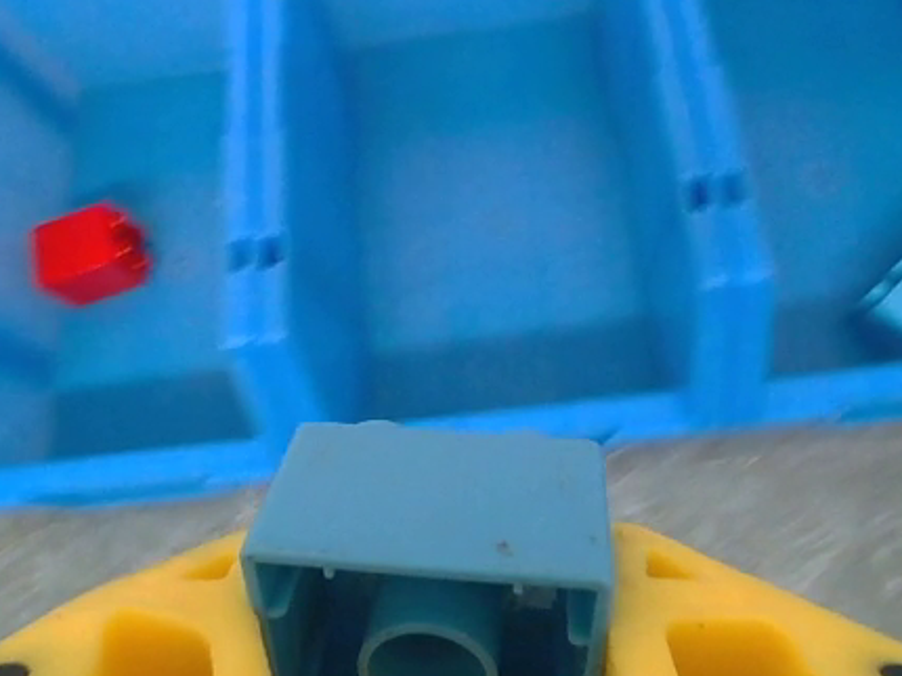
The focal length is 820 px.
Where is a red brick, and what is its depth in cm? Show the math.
Location: (89, 255)
Endpoints: (72, 213), (103, 298)
Span in pixels = √((103 - 72)² + (298 - 213)²) = 90 px
Actual span ≈ 4.2 cm
Depth = focal length · actual span / span in pixels = 820 · 4.2 / 90 = 38.3 cm
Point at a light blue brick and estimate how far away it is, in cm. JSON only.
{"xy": [431, 544], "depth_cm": 7.0}
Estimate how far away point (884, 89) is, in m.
0.384
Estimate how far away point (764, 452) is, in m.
0.339
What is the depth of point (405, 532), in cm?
7.2
